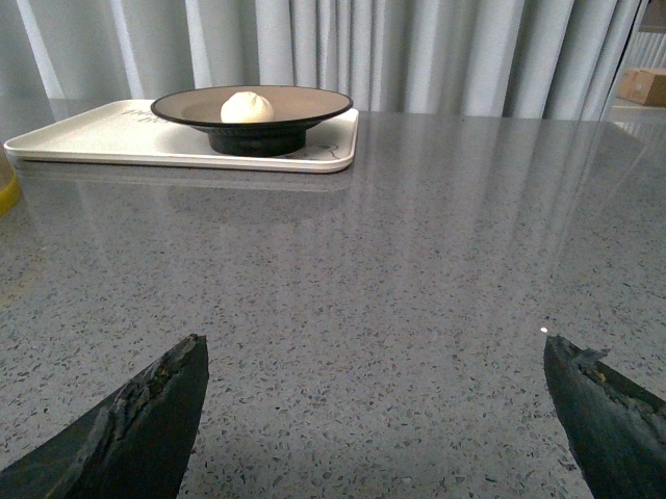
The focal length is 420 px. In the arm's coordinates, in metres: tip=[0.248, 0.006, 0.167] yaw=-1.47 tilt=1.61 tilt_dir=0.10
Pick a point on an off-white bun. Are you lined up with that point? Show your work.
Off-white bun: at (247, 107)
Where the gripper would land if lowered straight down: below the picture
Error right in the picture ≈ -0.099 m
Error up in the picture ≈ 0.378 m
Picture right, in the arm's axes = (cos(yaw), sin(yaw)) = (cos(-1.47), sin(-1.47)) = (0.101, -0.995)
Picture up, in the arm's axes = (-sin(yaw), cos(yaw)) = (0.995, 0.101)
Move = error right × picture right + error up × picture up = -0.099 × (0.101, -0.995) + 0.378 × (0.995, 0.101) = (0.366, 0.137) m
New position = tip + move = (0.248, 0.006) + (0.366, 0.137) = (0.614, 0.143) m
Length of the move = √(0.366² + 0.137²) = 0.391 m
Lined up (within 0.02 m)? 0.391 ≥ 0.02, so no
